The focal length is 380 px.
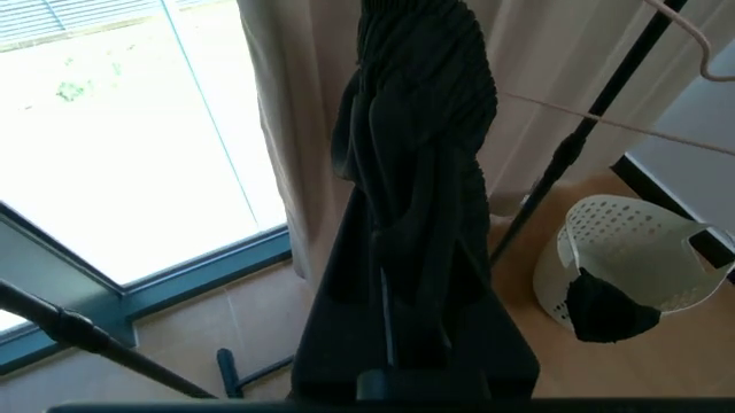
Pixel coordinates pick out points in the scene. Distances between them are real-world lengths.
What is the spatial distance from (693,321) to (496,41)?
1264 millimetres

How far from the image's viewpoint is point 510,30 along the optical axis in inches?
25.53

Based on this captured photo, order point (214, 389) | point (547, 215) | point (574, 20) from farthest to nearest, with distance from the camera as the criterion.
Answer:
point (547, 215), point (214, 389), point (574, 20)

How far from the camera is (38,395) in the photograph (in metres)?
1.070

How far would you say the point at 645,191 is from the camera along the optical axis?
1.476 m

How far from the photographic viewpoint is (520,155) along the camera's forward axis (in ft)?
3.419

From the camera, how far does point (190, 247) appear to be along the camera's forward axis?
47.98 inches

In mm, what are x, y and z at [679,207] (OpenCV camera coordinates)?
(1202, 4, 1384)

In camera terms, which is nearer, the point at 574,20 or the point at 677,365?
the point at 574,20

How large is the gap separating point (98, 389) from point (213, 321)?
0.356 m

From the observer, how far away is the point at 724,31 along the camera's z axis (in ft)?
2.638

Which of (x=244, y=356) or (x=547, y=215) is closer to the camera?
(x=244, y=356)

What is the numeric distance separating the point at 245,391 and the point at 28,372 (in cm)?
65.9

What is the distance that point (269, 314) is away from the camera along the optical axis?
47.95 inches

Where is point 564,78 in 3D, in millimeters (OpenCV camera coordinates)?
(443, -280, 805)

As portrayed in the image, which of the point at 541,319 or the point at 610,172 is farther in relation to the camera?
the point at 610,172

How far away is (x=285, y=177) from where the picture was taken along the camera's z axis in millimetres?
695

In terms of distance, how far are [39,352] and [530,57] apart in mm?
1530

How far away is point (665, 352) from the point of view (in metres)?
1.180

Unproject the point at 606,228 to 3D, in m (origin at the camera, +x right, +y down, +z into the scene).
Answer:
(0.806, 0.075, 1.208)

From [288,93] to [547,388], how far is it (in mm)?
1130

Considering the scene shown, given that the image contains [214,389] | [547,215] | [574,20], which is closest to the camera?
[574,20]

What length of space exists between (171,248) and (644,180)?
1.783 metres
